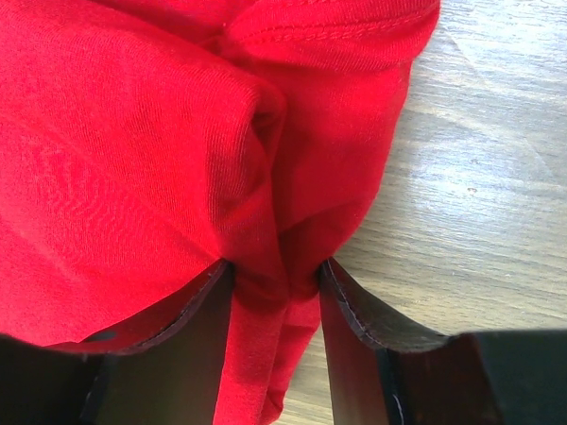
sensor-to-spot at (321, 363) distance:
0.180 m
the spot at (472, 336) camera depth:
0.033 m
the spot at (495, 190)-the spot at (405, 55) closer to camera:
the spot at (405, 55)
the spot at (434, 121) depth from viewpoint:
0.117 m
